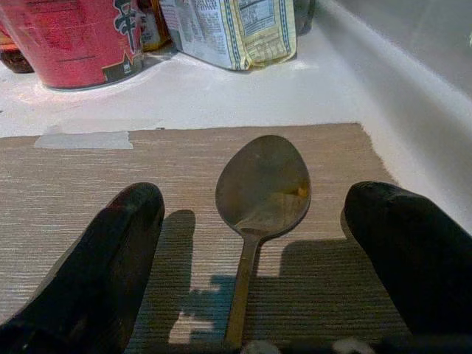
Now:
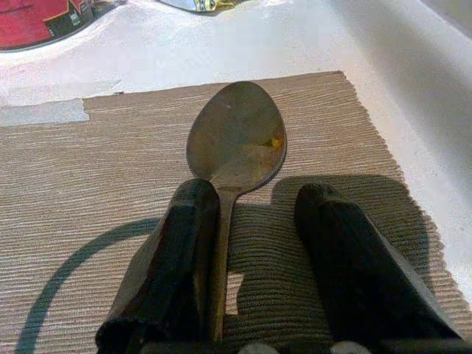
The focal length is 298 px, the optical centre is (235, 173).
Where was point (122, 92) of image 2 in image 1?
[163, 128]
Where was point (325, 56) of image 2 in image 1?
[345, 111]
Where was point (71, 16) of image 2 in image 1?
[125, 66]
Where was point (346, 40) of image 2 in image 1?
[363, 100]
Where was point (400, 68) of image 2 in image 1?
[411, 124]
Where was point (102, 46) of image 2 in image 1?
[147, 91]
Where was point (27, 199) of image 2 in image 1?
[75, 209]
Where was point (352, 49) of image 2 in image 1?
[368, 107]
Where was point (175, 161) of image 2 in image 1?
[208, 189]
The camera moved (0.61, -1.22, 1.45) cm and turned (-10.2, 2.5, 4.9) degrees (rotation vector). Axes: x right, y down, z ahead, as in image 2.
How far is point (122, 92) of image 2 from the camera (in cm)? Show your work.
Same point in image 1: (163, 128)
Lens distortion: small
Corrected for the turn = (163, 128) rotated by (10.2, -2.5, -4.9) degrees = (140, 78)
Parallax in x = 140 - 122 = 18 px
Pixels from centre = 140 - 235 = -95 px
Depth = (focal length * move right - pixels from centre * move ahead) / parallax = (298 * 0.61 - (-95) * 1.45) / 18 = (181.78 - (-137.75)) / 18 = 319.53 / 18 = 17.8 cm
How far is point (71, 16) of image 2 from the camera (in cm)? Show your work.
Same point in image 1: (125, 66)
Lens distortion: small
Corrected for the turn = (125, 66) rotated by (10.2, -2.5, -4.9) degrees = (88, 10)
Parallax in x = 88 - 71 = 17 px
Pixels from centre = 88 - 235 = -147 px
Depth = (focal length * move right - pixels from centre * move ahead) / parallax = (298 * 0.61 - (-147) * 1.45) / 17 = (181.78 - (-213.15)) / 17 = 394.93 / 17 = 23.2 cm
